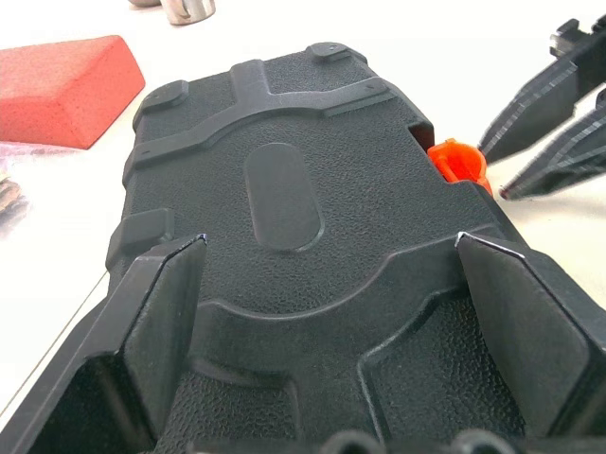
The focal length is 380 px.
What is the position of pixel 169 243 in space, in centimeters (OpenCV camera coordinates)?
(-3.2, 0.4, 9.0)

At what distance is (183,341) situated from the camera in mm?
81

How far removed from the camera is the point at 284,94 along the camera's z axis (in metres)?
0.16

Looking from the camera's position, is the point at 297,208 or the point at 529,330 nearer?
the point at 529,330

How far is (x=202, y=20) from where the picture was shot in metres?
0.43

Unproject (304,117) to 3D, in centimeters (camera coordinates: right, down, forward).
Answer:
(0.1, -4.5, 15.2)

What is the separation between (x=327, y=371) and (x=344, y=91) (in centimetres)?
11.4

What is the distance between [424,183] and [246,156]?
0.217 feet

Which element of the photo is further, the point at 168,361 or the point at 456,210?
the point at 456,210

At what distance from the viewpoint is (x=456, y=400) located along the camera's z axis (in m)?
0.08

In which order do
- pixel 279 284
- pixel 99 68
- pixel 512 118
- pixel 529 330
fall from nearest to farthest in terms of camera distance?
pixel 529 330, pixel 279 284, pixel 512 118, pixel 99 68

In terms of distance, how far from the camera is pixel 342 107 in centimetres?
14.9

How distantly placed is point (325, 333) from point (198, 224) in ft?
0.19

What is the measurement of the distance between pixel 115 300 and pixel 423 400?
66mm

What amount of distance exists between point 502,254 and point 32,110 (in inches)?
12.23

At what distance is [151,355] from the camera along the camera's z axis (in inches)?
2.53

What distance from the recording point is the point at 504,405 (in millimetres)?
76

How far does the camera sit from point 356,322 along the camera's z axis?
9.2 centimetres

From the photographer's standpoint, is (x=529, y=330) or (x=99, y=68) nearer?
(x=529, y=330)

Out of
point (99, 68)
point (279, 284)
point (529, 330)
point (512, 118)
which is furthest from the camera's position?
point (99, 68)

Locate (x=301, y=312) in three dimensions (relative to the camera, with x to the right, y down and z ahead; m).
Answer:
(0.000, 0.022, 0.096)

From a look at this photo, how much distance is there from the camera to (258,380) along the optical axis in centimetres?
8.8

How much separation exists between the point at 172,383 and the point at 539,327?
0.227 ft
